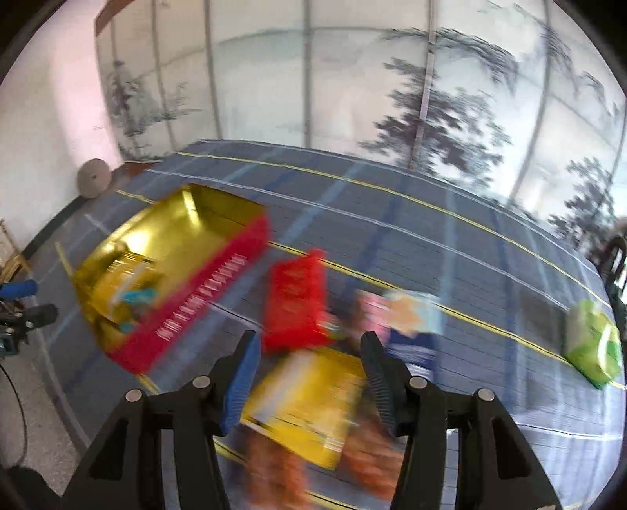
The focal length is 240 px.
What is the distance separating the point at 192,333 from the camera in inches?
8.49

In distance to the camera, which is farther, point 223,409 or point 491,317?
point 491,317

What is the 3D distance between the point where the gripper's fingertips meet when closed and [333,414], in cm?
7.2

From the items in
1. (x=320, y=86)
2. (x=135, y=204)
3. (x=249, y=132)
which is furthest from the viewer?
(x=249, y=132)

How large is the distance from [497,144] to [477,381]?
0.94 meters

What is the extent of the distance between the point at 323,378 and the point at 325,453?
6.0 centimetres

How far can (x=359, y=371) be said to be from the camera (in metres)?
0.19

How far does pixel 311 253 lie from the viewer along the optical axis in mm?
252

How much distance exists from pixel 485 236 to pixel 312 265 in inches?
12.45

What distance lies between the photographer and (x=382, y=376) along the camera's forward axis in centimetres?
8.0

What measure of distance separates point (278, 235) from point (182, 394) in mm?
266

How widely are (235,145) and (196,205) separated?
337mm

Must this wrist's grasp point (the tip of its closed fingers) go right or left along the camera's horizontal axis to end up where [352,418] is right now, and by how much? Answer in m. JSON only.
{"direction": "right", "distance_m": 0.031}

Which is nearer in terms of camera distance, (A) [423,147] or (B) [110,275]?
(B) [110,275]

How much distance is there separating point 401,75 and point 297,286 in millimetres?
884

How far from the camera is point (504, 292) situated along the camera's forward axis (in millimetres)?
248

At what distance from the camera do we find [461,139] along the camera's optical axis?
26.78 inches

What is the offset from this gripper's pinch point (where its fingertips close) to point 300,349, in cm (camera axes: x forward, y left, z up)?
(6.3, 0.8, -2.8)

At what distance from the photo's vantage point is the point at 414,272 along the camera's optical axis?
27.1cm

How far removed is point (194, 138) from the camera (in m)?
1.18

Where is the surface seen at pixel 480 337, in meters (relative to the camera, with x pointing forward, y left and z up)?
(0.208, -0.187, -0.072)

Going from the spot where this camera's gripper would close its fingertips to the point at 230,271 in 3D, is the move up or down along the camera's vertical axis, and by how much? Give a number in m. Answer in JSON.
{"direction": "up", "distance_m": 0.037}

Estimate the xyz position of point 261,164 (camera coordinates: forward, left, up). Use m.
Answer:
(0.482, 0.104, 0.233)

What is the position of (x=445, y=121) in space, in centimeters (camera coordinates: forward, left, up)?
(65.7, -50.5, 55.6)

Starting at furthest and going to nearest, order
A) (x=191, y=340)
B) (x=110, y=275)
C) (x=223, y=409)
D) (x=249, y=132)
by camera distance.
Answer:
(x=249, y=132) > (x=110, y=275) > (x=191, y=340) > (x=223, y=409)

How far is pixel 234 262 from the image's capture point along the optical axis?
0.817 feet

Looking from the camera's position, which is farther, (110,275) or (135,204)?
(135,204)
